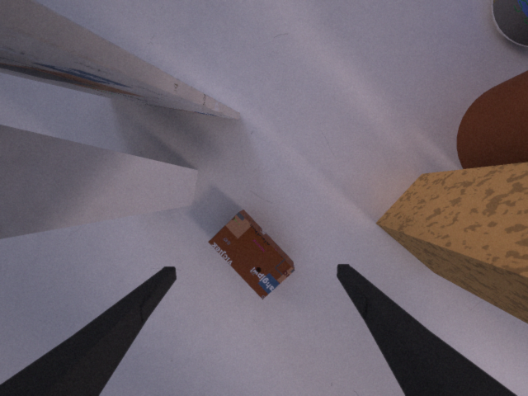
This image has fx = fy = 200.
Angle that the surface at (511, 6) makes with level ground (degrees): 90 degrees
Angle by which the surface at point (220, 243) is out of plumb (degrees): 90 degrees
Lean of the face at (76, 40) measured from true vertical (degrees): 0 degrees
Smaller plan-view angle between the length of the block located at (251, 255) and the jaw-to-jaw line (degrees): 47 degrees
